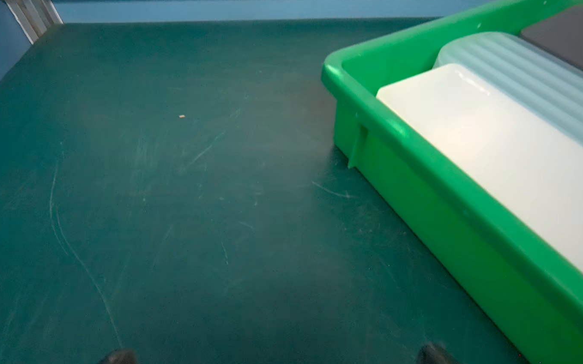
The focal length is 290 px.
**What's the straight distance from the surface at (219,311) over to the surface at (181,338) in cm? Round it.**
2 cm

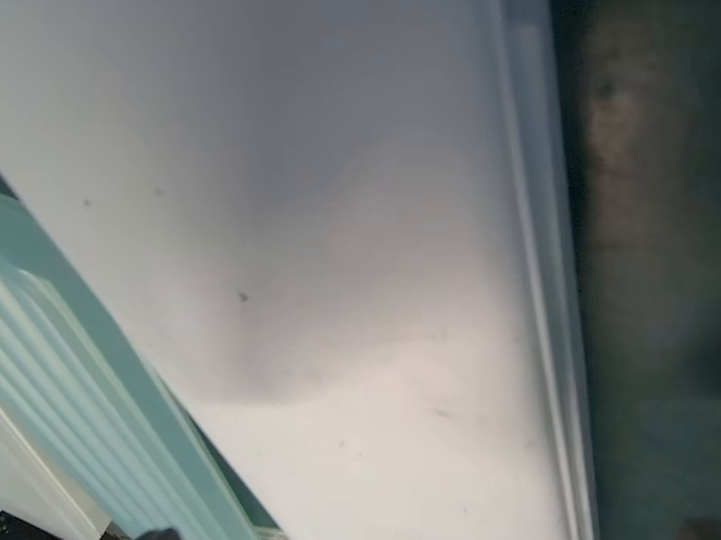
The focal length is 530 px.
**What's the straight distance from the surface at (96,476) over to the white pencil case seen at (279,189) in cm? Round it.**
21 cm

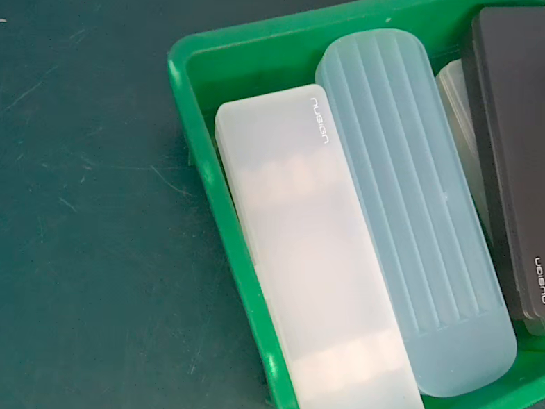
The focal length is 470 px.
**What's the straight distance from the white case seen at (306,262) over to the ribbed blue case seen at (407,225) in cm? Round it.**
7 cm

